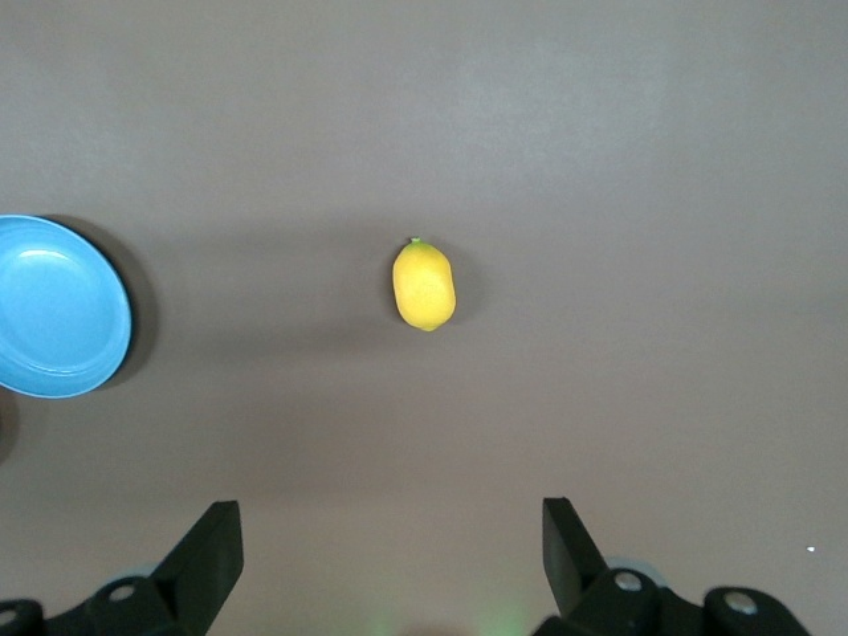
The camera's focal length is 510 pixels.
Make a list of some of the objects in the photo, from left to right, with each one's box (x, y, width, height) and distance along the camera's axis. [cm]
- blue plate: [0, 215, 131, 183], 54.5 cm
- yellow lemon: [394, 237, 62, 94], 48.3 cm

